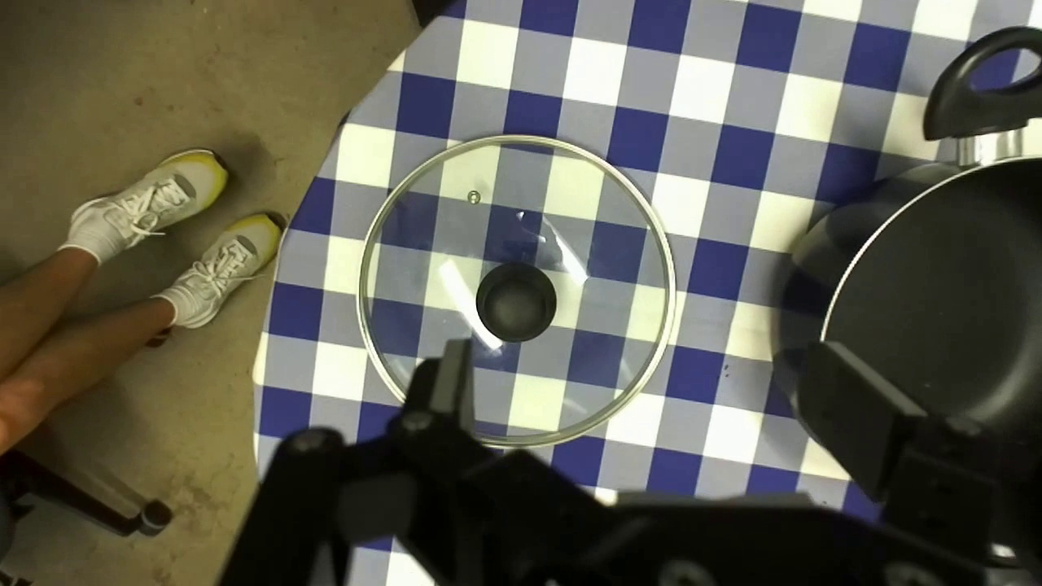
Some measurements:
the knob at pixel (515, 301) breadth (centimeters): 6
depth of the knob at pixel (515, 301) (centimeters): 41
